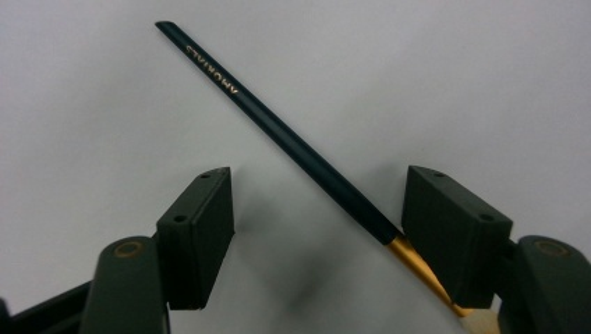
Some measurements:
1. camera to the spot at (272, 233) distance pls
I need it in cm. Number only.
11.0
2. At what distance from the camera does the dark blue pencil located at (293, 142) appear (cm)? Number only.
10.8
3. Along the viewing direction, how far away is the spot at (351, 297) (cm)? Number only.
11.0
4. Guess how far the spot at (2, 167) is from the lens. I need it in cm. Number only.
11.2
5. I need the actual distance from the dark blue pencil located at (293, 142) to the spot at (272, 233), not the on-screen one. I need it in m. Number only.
0.034
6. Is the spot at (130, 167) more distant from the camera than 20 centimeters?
no
